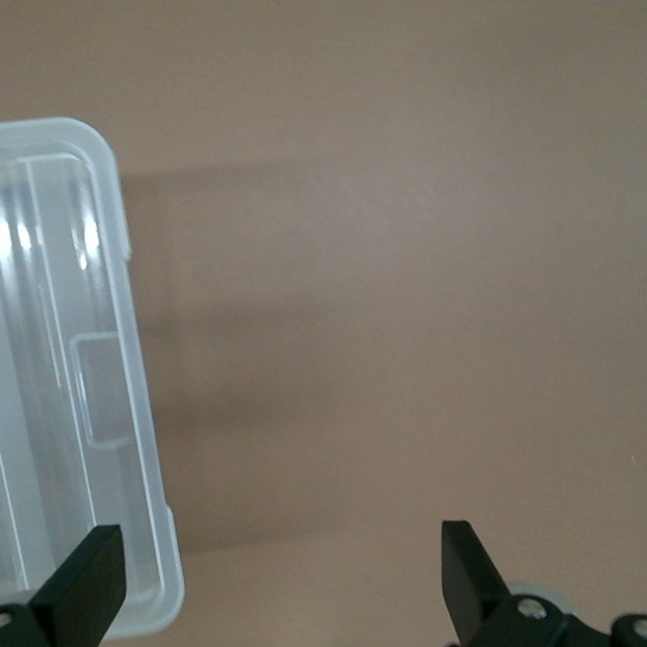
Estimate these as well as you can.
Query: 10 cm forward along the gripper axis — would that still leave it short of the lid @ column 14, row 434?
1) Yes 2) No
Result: 1
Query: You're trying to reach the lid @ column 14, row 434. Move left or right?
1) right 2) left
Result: 2
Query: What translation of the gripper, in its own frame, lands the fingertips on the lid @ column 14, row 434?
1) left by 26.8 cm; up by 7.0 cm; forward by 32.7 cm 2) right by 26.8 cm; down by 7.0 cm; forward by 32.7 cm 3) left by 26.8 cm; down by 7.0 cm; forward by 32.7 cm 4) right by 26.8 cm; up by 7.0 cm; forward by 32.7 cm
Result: 3
